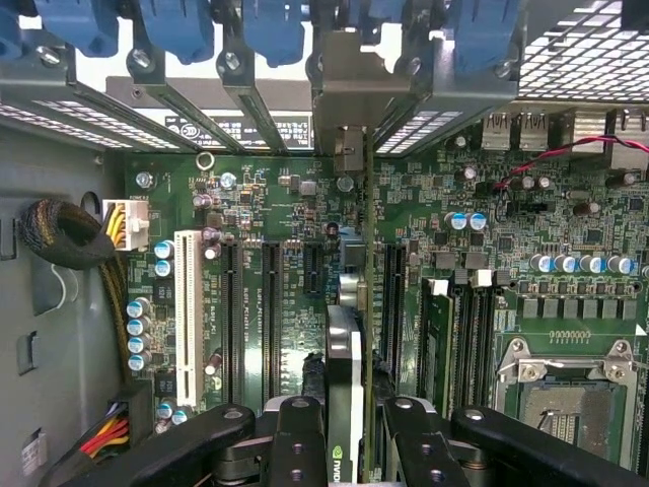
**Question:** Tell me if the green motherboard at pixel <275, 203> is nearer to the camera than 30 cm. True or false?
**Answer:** true

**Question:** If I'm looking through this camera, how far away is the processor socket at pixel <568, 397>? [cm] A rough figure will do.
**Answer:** around 21 cm

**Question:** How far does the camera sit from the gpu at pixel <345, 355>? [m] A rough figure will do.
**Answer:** around 0.13 m

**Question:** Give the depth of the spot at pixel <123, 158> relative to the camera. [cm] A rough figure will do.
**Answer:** around 20 cm

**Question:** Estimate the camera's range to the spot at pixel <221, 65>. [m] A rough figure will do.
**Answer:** around 0.09 m

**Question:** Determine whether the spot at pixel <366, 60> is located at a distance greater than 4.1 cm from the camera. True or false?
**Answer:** true

